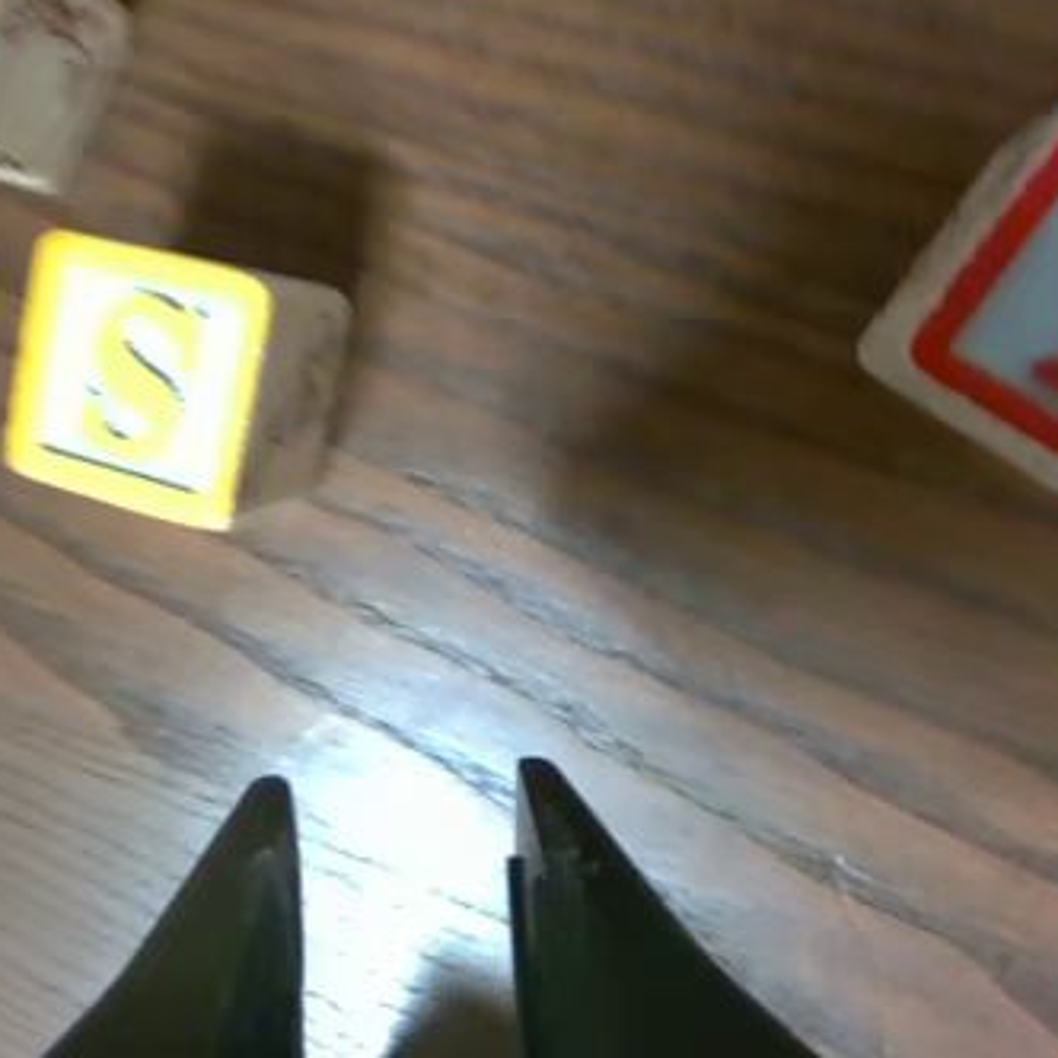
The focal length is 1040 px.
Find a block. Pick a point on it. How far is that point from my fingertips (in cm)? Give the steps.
Where the fingertips would meet: pixel (376, 859), depth ≈ 9.5 cm
Block: pixel (180, 345), depth ≈ 11.8 cm
Forward = object depth - fingertip depth = 11.8 - 9.5 = 2.3 cm
Right of the fingertips ≈ -2.2 cm
Down from the fingertips ≈ -5.0 cm
Total distance = √(forward² + right² + down²) = √(2.3² + (-2.2)² + (-5.0)²) = 5.9 cm
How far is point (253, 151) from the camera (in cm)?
14.5
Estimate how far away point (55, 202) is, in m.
0.15
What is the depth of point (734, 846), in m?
0.14
